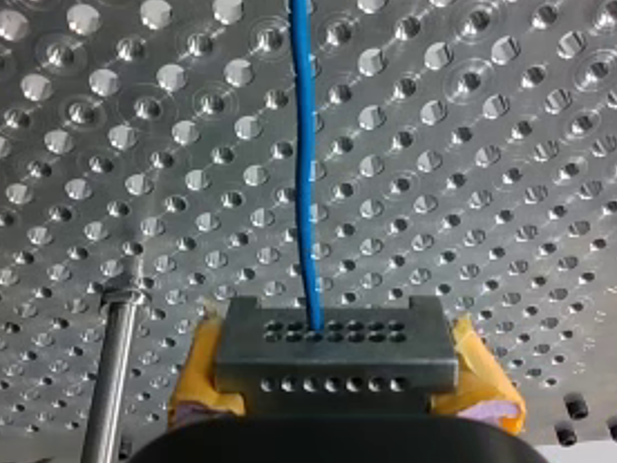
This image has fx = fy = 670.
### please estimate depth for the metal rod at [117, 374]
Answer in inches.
9.8

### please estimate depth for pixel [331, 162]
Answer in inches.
9.1

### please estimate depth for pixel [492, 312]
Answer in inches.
11.7

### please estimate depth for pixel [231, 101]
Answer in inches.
8.4

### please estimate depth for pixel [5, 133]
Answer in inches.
8.5

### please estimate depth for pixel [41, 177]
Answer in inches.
9.1

